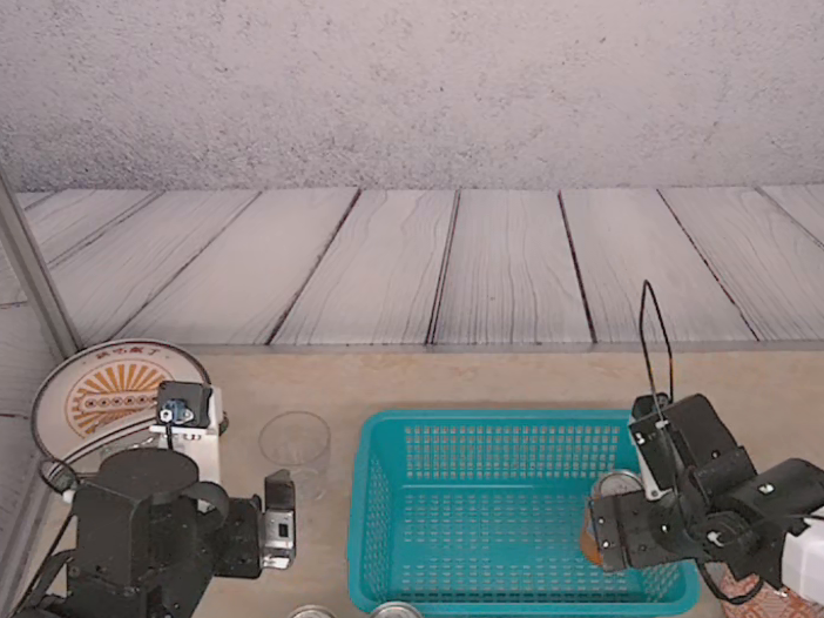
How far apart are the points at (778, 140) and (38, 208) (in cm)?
89.6
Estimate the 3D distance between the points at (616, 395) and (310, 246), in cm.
44.8
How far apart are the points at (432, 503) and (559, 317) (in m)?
0.338
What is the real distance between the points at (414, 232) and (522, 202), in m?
0.141
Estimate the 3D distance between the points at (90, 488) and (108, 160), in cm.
68.3
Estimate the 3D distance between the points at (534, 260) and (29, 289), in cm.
65.9
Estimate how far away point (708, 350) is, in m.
1.251
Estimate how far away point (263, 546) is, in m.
0.648
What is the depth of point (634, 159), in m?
1.043
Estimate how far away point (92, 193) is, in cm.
108.4
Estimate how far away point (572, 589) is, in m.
0.996
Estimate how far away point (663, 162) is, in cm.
104.7
